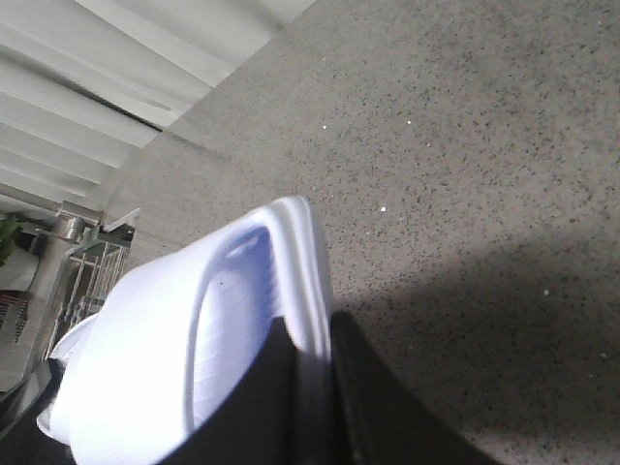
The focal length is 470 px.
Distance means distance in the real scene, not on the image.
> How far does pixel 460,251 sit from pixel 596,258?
~3.3 inches.
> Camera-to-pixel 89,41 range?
~30.6 inches.
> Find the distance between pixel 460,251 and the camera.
~12.7 inches.
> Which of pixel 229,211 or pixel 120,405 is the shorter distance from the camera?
Pixel 120,405.
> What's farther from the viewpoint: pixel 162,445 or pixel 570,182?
Pixel 570,182.
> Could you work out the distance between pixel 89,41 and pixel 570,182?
~30.1 inches.
